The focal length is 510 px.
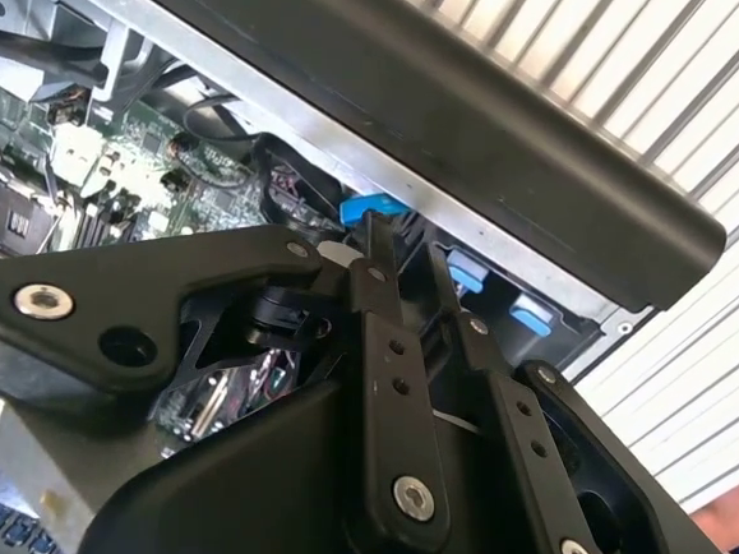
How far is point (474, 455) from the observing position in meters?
0.091

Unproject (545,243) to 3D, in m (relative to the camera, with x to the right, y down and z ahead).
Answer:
(0.057, -0.011, 0.162)

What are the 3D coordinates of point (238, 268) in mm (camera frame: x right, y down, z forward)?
(-25, -2, 98)

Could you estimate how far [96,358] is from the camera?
67mm

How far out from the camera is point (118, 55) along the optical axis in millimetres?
170

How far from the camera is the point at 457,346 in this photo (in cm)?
11.9

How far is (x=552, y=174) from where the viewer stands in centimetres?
15.3

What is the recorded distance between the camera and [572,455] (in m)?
0.106

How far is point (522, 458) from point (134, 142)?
1.115ft

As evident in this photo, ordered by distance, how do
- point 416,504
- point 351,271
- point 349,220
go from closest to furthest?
point 416,504, point 351,271, point 349,220

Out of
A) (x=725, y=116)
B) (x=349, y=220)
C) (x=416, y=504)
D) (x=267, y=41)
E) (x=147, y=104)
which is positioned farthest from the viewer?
(x=147, y=104)

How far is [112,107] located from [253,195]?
6.16 inches

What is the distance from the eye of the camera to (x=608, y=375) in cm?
37.9

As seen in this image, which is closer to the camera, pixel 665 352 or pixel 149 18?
pixel 149 18

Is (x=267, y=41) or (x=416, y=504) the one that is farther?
(x=267, y=41)

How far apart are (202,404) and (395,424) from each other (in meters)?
0.402

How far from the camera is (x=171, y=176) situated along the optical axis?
343 millimetres

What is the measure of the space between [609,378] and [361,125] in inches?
12.46

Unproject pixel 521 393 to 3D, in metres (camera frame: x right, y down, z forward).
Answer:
(0.031, 0.024, 0.102)

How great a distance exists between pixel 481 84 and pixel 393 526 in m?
0.126

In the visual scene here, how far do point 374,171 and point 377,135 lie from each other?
0.46 inches

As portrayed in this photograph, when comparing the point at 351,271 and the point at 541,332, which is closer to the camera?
the point at 351,271

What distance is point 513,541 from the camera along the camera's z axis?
74 millimetres
